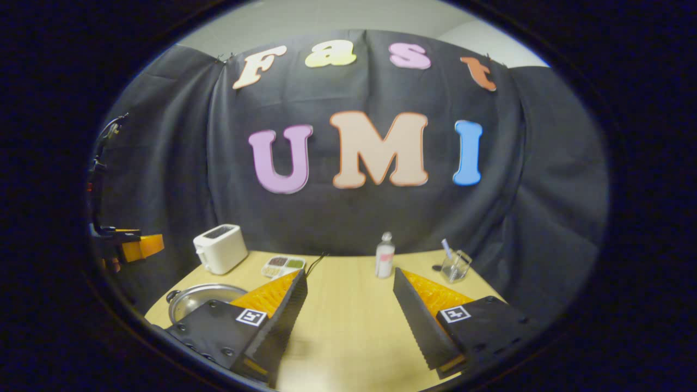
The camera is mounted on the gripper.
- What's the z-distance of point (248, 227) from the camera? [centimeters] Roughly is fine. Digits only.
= 75
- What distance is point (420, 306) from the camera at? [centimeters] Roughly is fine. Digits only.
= 8
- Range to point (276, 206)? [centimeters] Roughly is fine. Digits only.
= 72
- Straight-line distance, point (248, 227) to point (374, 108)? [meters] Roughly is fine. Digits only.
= 0.83
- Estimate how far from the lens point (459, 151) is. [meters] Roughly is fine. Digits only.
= 0.59
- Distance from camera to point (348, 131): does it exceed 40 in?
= nope
